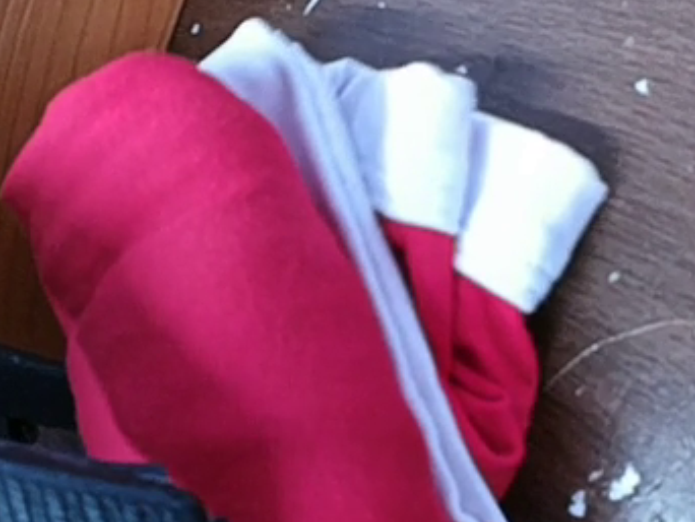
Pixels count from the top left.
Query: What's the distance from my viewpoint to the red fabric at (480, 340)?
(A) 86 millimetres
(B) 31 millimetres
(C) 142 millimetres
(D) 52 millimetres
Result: A
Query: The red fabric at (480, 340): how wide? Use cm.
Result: 1.2 centimetres
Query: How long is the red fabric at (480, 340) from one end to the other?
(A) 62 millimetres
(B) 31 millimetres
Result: B
